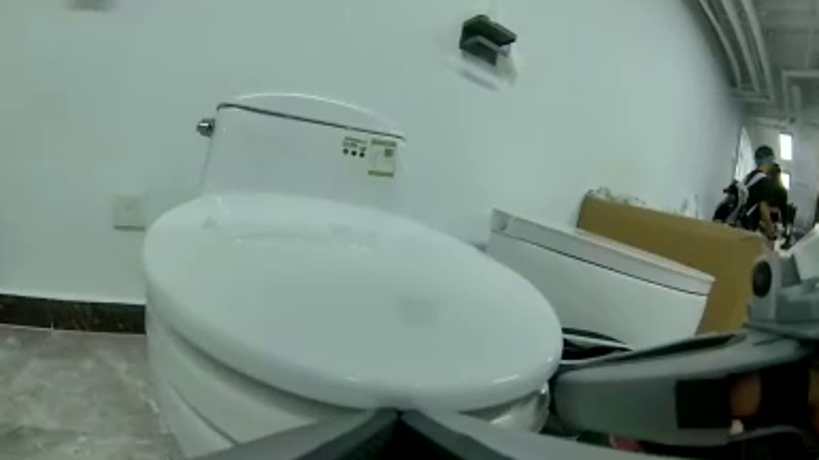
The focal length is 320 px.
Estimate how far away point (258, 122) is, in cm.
52.2
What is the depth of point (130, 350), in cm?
68.4
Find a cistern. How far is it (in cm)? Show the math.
Pixel: (305, 133)
Edges: (206, 138), (401, 159)
Apparent size = √((401 − 206)² + (159 − 138)²) = 196 px
Actual size ≈ 36.4 cm
Depth = focal length × actual size / apparent size = 320 × 36.4 / 196 = 59.4 cm
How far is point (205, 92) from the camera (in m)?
0.703
